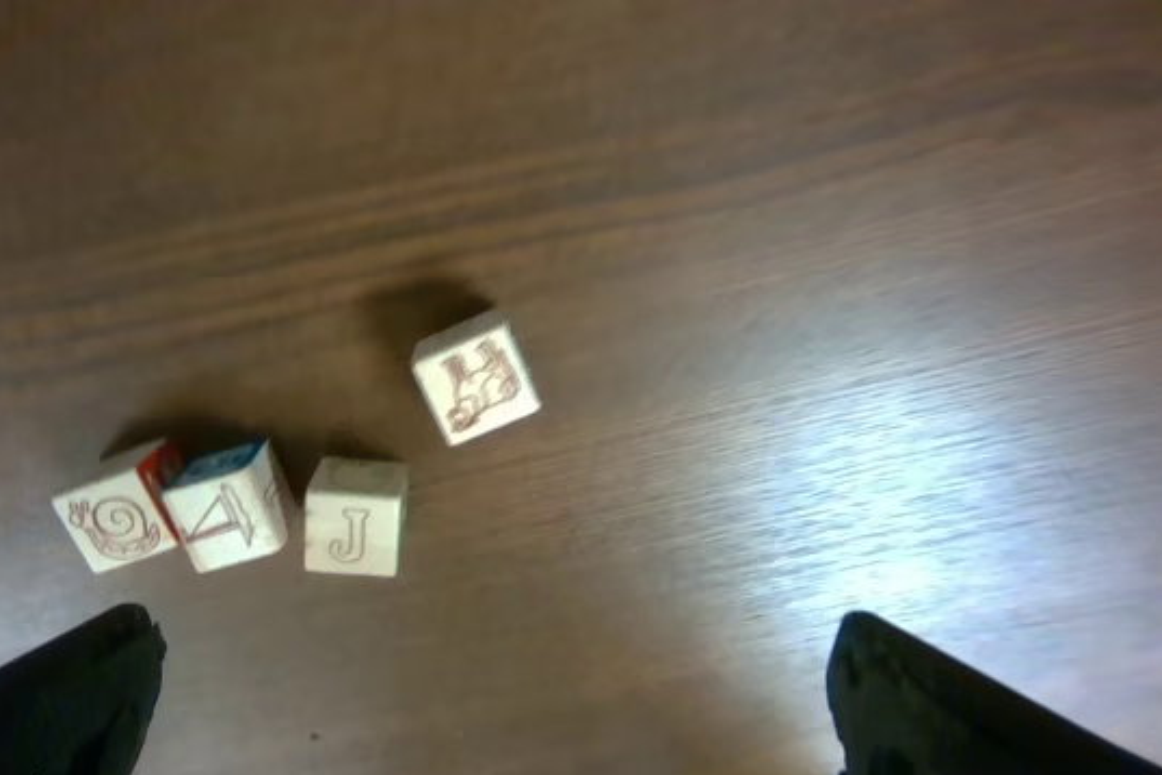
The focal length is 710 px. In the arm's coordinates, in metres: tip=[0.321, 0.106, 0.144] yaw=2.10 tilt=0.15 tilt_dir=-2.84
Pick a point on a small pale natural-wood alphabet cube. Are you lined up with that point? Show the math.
Small pale natural-wood alphabet cube: at (355, 496)
Going straight down, the gripper lands at: (479, 389)
Gap right in the image ≈ -0.040 m
Gap up in the image ≈ -0.036 m
Image right, in the arm's axes = (cos(yaw), sin(yaw)) = (cos(2.10), sin(2.10)) = (-0.505, 0.863)
Image up, in the arm's axes = (-sin(yaw), cos(yaw)) = (-0.863, -0.505)
Move = gap right * image right + gap up * image up = -0.040 * (-0.505, 0.863) + (-0.036) * (-0.863, -0.505) = (0.051, -0.016) m
New position = tip + move = (0.321, 0.106) + (0.051, -0.016) = (0.372, 0.090) m
Length of the move = sqrt(0.051^2 + (-0.016)^2) = 0.053 m
Lined up (within 0.02 m)? 0.053 >= 0.02, so no
